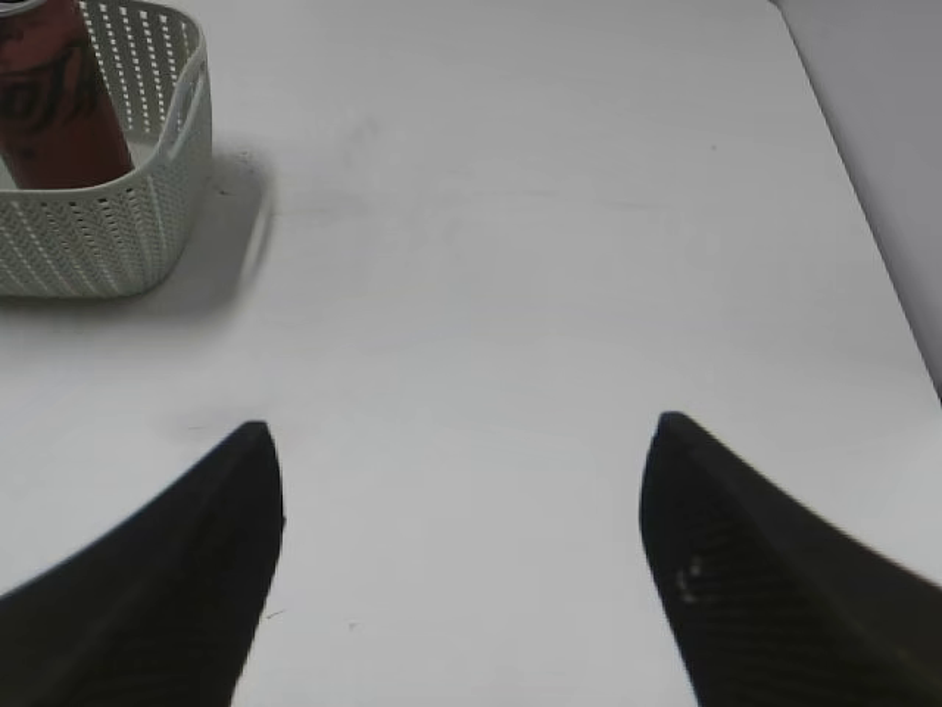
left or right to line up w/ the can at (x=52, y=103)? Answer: Left
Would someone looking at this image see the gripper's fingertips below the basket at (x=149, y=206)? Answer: Yes
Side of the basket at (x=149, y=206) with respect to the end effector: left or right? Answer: Left
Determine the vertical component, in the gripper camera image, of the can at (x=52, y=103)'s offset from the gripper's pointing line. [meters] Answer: Up by 0.030 m
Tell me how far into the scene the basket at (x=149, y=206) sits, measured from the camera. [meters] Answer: 0.329 m
